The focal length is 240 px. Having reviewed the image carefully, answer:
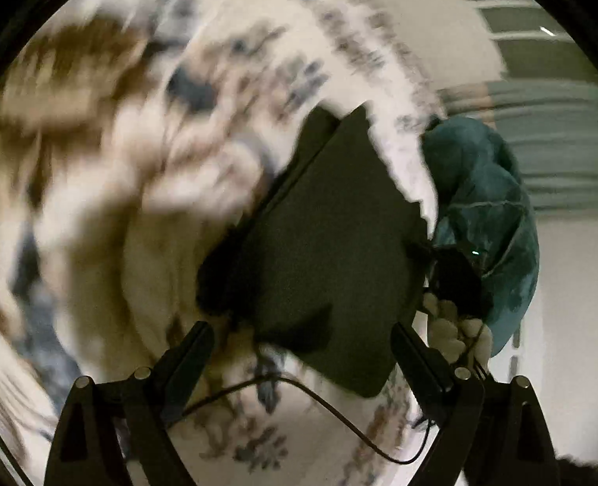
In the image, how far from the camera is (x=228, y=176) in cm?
16.0

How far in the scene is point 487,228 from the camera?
518mm

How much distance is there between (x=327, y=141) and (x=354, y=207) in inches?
3.11

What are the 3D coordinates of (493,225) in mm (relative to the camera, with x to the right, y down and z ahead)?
(561, -60, 525)

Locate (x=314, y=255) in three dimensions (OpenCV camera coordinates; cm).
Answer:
(1.4, 1.1, 21.5)

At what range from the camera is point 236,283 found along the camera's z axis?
159mm

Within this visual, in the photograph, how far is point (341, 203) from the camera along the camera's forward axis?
248 millimetres

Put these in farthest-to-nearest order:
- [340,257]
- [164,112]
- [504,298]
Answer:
[504,298] → [340,257] → [164,112]

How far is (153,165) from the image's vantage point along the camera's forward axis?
121 millimetres

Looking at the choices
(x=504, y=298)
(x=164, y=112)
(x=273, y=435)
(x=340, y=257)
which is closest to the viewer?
(x=164, y=112)

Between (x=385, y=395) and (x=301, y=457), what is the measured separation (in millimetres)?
204

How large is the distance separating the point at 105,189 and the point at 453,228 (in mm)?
640

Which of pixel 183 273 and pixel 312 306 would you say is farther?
pixel 312 306

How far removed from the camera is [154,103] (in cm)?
11.7

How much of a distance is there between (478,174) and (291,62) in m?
0.541

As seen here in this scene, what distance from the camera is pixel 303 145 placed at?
0.720 ft

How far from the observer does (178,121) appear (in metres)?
0.132

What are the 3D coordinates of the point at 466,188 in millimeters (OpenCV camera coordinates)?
(420, -143, 487)

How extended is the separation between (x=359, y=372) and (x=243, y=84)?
325 millimetres

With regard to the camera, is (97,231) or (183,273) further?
(183,273)

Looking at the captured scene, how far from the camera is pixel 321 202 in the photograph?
22.5 centimetres

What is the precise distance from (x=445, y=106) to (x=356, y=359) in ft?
4.492

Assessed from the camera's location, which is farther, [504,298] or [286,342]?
[504,298]
